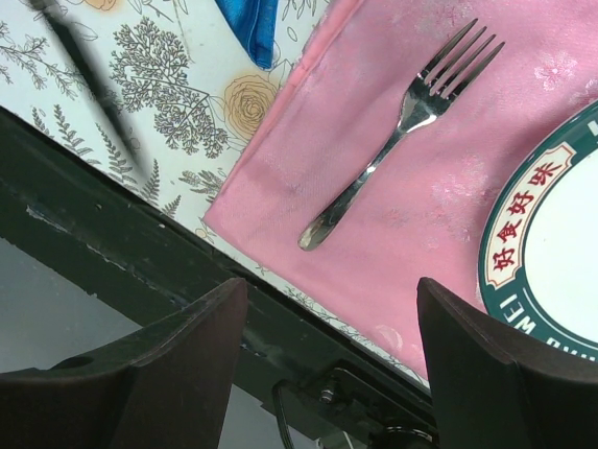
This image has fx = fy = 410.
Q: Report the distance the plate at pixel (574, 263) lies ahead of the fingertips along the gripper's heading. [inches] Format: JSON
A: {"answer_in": 2}
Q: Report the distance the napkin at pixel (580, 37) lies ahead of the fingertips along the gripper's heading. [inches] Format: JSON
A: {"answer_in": 4}
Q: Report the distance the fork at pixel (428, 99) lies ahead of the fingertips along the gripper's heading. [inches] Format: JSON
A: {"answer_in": 4}
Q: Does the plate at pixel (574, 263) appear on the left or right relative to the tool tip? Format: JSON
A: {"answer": "right"}
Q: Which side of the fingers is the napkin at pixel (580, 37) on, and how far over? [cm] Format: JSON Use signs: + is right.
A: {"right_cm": 11}
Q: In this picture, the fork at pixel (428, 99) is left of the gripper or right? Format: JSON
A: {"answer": "right"}
